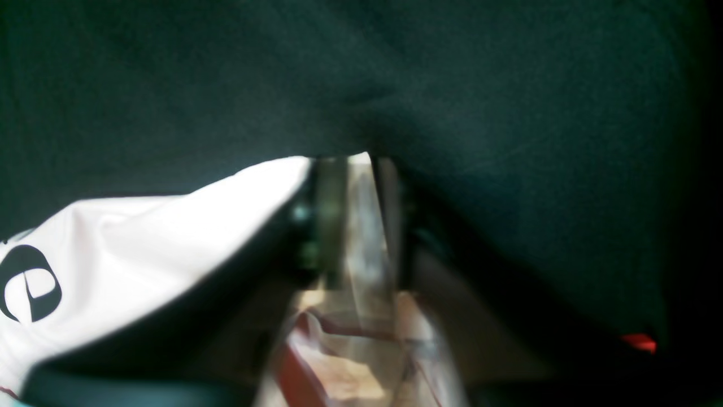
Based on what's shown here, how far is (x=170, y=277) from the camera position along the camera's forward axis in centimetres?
14.7

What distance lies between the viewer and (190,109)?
0.513ft

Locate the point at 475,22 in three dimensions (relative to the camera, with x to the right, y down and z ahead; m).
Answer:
(0.050, -0.080, 0.137)

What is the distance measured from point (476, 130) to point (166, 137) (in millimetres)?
156

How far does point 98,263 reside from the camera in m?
0.15

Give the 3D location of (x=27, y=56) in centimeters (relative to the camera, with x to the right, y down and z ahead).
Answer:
(-17.5, -7.7, 15.8)

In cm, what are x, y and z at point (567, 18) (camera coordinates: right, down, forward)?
(8.9, -8.0, 13.3)

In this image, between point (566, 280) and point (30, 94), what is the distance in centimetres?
29.8

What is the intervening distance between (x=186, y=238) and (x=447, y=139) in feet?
0.43

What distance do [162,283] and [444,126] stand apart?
0.507 ft

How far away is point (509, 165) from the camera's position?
0.15 m

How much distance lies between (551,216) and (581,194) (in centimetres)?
1.7

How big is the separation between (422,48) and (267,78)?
75 mm

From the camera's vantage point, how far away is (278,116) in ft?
0.50

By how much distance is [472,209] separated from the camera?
0.15 metres

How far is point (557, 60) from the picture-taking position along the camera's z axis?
0.449 ft

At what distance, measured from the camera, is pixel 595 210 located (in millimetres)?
149

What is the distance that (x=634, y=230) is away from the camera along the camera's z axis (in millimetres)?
149
